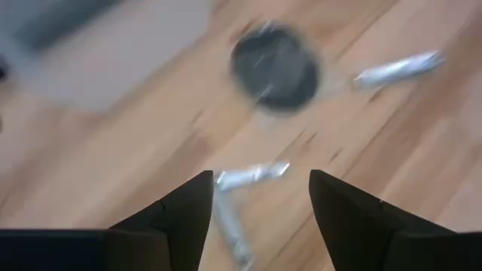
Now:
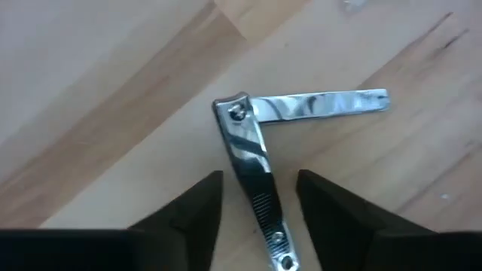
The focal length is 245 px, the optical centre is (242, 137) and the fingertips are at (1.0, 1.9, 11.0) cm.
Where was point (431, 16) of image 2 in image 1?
[300, 126]
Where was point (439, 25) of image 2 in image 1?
[305, 130]
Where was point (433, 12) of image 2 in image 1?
[302, 125]
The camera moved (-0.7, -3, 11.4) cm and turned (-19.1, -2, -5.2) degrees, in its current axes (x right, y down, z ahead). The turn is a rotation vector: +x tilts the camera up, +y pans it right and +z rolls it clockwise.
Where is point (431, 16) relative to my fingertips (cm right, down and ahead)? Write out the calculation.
Match in image 1: (300, 126)
Lens distortion: small
Corrected for the turn = (300, 126) rotated by (19.1, 2, 5.2) degrees = (318, 46)
Parallax in x = 318 − 431 = -113 px
Pixels from centre = 318 − 242 = 76 px
Depth = (focal length × move right − pixels from centre × move ahead) ÷ parallax = (245 × (-0.7) − 76 × 11.4) ÷ (-113) = (-171.5 − 866.4) ÷ (-113) = -1037.9 ÷ (-113) = 9.2 cm
Right of the camera = (x − centre x) × depth ÷ focal length = (431 − 242) × 9.2 ÷ 245 = 7.1 cm
Down from the camera = (y − centre y) × depth ÷ focal length = (16 − 137) × 9.2 ÷ 245 = -4.5 cm
From the fingertips = (right, down, depth) − fingertips = (7.1, -4.5, 9.2) − (1.0, 1.9, 11.0) = (6.1, -6.4, -1.8) cm
Is that point where the fingertips would close? no
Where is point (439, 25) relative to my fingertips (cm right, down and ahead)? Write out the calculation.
Match in image 1: (305, 130)
Lens distortion: small
Corrected for the turn = (305, 130) rotated by (19.1, 2, 5.2) degrees = (323, 51)
Parallax in x = 323 − 439 = -116 px
Pixels from centre = 323 − 242 = 81 px
Depth = (focal length × move right − pixels from centre × move ahead) ÷ parallax = (245 × (-0.7) − 81 × 11.4) ÷ (-116) = (-171.5 − 923.4) ÷ (-116) = -1094.9 ÷ (-116) = 9.4 cm
Right of the camera = (x − centre x) × depth ÷ focal length = (439 − 242) × 9.4 ÷ 245 = 7.6 cm
Down from the camera = (y − centre y) × depth ÷ focal length = (25 − 137) × 9.4 ÷ 245 = -4.3 cm
From the fingertips = (right, down, depth) − fingertips = (7.6, -4.3, 9.4) − (1.0, 1.9, 11.0) = (6.6, -6.2, -1.6) cm
Is that point where the fingertips would close? no
